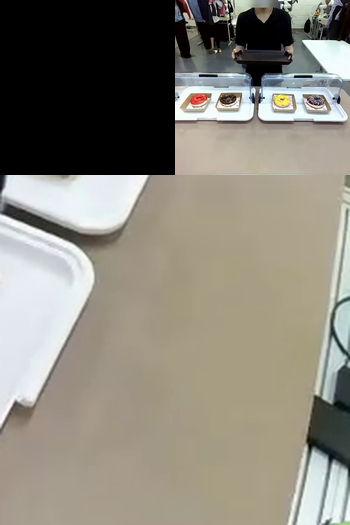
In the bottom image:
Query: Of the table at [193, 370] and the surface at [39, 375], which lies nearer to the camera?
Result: Should be the surface at [39, 375].
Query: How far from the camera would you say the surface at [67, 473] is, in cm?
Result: Its depth is about 53 cm.
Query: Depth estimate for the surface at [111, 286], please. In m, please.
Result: That's 0.65 m.
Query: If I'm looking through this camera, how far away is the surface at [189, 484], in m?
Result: The camera is 0.56 m from the surface at [189, 484].
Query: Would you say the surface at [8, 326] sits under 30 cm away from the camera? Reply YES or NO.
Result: NO
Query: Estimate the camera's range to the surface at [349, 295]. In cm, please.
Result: Estimated at 96 cm.
